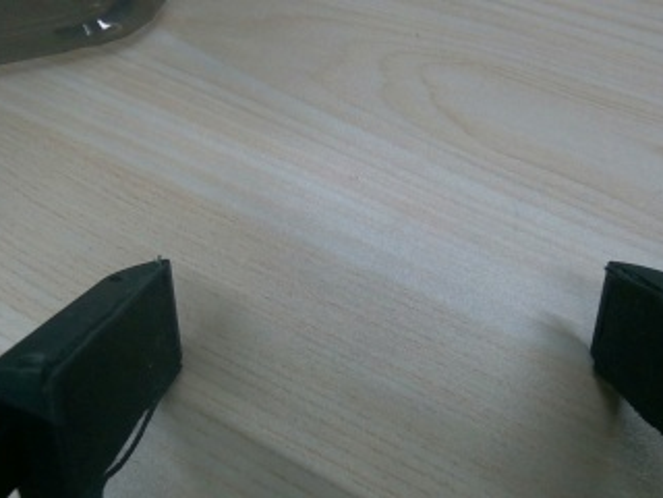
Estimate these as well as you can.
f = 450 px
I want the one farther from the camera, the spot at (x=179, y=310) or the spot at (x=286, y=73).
spot at (x=286, y=73)

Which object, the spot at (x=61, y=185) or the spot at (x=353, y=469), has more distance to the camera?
spot at (x=61, y=185)

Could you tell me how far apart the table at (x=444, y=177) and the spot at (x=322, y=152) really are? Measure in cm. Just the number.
3.4

